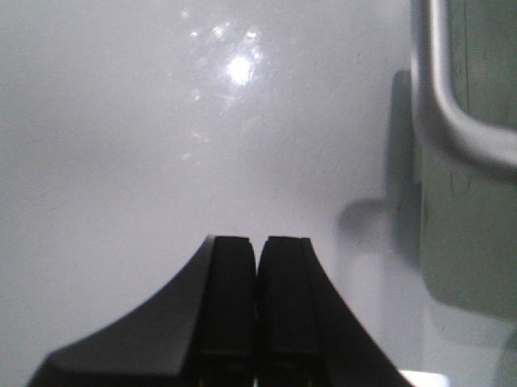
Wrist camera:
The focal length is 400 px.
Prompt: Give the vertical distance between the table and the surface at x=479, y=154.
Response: About 218 mm.

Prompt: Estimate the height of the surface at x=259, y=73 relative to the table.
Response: About 0 mm.

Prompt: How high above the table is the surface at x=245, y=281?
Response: About 260 mm.

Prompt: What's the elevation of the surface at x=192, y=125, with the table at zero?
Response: About 0 mm.

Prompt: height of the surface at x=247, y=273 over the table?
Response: About 257 mm.

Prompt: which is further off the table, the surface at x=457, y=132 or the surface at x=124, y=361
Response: The surface at x=124, y=361.

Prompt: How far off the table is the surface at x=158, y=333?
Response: About 282 mm.

